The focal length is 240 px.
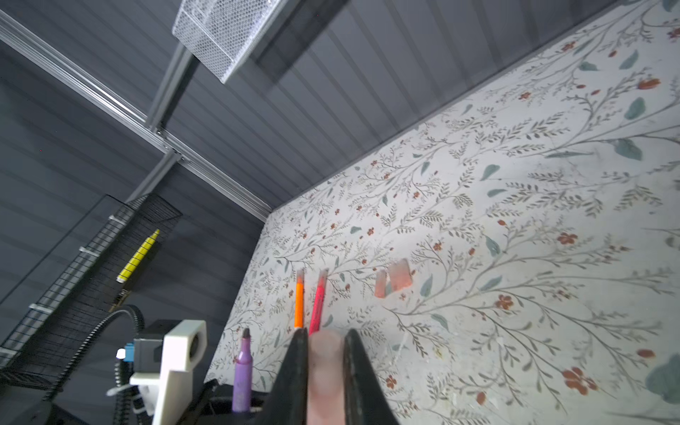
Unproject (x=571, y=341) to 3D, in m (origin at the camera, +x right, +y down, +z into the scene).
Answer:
(0.219, 0.112, 0.213)

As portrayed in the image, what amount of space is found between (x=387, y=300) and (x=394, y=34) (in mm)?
466

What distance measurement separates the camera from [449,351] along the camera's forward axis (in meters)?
0.27

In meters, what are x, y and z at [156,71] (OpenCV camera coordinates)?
(-0.446, -0.335, 0.622)

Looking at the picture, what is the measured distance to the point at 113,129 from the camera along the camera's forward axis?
2.289 ft

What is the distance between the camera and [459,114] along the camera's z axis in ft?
1.54

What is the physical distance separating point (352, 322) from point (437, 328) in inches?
5.47

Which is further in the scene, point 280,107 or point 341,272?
point 280,107

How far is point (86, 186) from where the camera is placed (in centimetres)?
61.4

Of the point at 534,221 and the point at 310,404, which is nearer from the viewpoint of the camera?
the point at 310,404

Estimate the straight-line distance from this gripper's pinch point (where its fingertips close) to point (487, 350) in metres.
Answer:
0.25

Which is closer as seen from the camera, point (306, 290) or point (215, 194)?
point (306, 290)

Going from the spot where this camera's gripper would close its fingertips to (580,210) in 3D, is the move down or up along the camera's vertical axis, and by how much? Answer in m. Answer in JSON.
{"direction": "up", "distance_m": 0.048}

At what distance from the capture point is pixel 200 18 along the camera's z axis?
40.0cm

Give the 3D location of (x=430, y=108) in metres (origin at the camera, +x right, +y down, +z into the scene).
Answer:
(0.243, -0.218, 0.560)

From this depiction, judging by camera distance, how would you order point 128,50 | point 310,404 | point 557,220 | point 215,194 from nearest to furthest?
point 310,404, point 557,220, point 128,50, point 215,194

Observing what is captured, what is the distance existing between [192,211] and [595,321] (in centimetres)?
89.5

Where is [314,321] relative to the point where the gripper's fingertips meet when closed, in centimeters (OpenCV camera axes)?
(-2.3, 14.5, 34.3)

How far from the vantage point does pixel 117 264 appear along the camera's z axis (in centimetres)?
60.1

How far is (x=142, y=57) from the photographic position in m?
0.60

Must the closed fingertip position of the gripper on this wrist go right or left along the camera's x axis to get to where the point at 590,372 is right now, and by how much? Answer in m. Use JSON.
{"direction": "right", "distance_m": 0.219}

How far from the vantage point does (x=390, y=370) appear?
30.9 cm

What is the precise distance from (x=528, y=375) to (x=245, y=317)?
1.978 feet

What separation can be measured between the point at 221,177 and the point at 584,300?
922mm

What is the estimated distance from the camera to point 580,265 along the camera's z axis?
0.23 meters

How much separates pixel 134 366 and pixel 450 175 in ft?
1.50

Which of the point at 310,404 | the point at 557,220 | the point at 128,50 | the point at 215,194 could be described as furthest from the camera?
the point at 215,194
